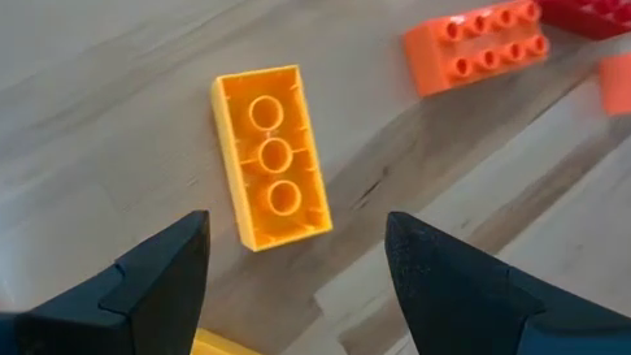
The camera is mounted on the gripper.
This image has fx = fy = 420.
Can I get the width of the small orange block at (478, 44)? I need it in inches.
Around 1.2 inches across.

Distance of the small orange block at (478, 44) from the lens? I need it in inches.
That's 7.4 inches.

Longest side of the small orange block at (478, 44) — how long? I need it in inches.
2.6 inches end to end.

